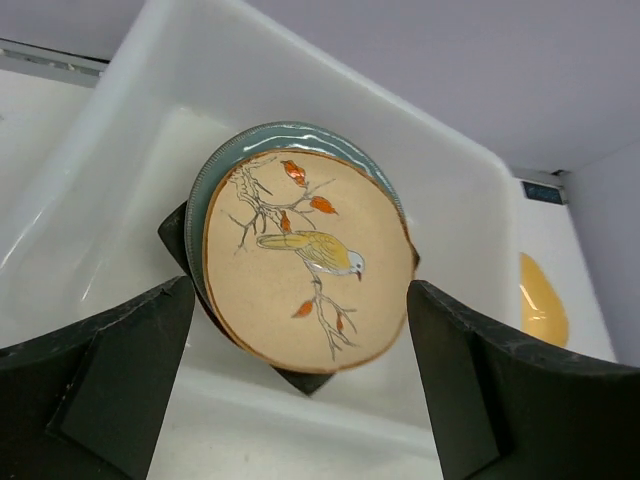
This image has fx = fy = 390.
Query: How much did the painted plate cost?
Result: The photo can't tell me what the plate cost.
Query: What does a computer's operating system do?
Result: It manages the computer's hardware and lets other programs run.
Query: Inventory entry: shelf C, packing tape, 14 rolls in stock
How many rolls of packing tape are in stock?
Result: 14 rolls
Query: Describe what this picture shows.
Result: Seen between two dark gripper fingers, a white bin holds a cream plate painted with a bird on a branch, lying on a grey-blue plate with something dark underneath.
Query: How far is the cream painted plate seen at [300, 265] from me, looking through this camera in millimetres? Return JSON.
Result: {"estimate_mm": 339}
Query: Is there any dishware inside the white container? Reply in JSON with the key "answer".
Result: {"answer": "yes"}
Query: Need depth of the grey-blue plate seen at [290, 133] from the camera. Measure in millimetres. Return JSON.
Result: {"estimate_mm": 366}
